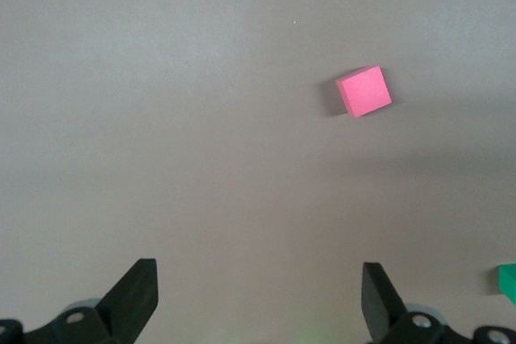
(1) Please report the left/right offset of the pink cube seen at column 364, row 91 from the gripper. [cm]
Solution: 13.2 centimeters to the right.
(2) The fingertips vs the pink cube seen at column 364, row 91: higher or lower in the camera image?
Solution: Lower.
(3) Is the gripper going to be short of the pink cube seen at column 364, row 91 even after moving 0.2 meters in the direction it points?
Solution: Yes.
